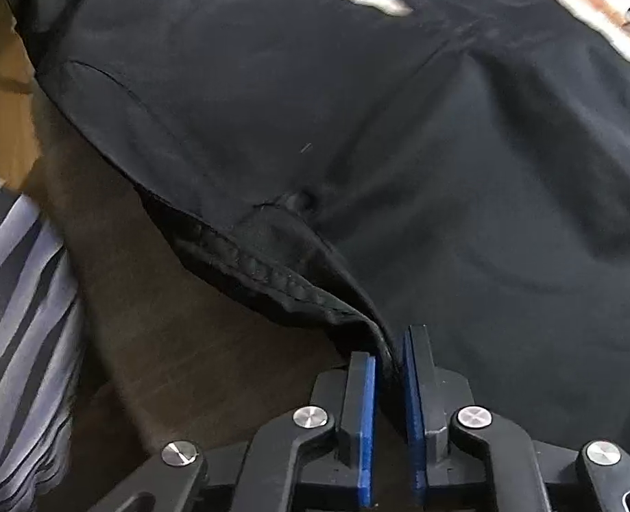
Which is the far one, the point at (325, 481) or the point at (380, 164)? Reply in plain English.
In terms of distance to the camera, between the point at (325, 481) and the point at (380, 164) the larger belongs to the point at (380, 164).
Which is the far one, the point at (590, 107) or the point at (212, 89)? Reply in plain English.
In terms of distance to the camera, between the point at (590, 107) and the point at (212, 89) the larger belongs to the point at (590, 107).
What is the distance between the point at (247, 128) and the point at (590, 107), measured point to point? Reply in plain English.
The straight-line distance between the point at (247, 128) and the point at (590, 107) is 22.2 centimetres.
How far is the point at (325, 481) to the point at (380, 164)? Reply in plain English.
Taking depth into account, the point at (325, 481) and the point at (380, 164) are 13.5 centimetres apart.
